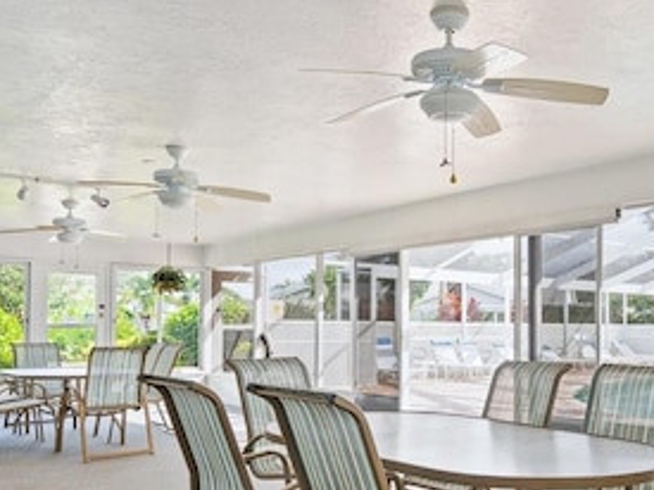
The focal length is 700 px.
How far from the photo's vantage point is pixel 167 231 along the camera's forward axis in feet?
31.6

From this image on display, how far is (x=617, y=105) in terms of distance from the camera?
3.81 meters

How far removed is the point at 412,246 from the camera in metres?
7.17

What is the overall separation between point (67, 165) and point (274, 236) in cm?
401

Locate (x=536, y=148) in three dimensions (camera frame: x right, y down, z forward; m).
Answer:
(1.49, -0.68, 4.81)

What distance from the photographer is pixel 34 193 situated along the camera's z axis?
6961 mm

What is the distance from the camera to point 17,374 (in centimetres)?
697

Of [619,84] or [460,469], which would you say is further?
[619,84]

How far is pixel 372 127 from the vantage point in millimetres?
4429

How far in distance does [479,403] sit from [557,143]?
297cm

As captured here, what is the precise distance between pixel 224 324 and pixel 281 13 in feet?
26.8

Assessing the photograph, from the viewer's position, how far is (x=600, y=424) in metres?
2.99

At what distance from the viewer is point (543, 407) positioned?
3.20 metres

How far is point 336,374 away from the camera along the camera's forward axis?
846 centimetres

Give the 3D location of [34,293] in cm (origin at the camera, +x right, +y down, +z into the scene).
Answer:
(-371, 68, 1000)

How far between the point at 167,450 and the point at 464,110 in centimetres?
488

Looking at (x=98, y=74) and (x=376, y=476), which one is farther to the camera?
(x=98, y=74)

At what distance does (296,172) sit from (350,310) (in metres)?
2.78

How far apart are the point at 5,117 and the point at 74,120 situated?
379mm

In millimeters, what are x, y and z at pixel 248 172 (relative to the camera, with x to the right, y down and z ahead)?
(-582, -569, 5909)

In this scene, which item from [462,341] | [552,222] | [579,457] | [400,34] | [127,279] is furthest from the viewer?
[127,279]

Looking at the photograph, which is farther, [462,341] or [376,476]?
[462,341]

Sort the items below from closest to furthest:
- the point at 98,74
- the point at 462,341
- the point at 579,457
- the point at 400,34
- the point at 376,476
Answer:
the point at 376,476 → the point at 579,457 → the point at 400,34 → the point at 98,74 → the point at 462,341
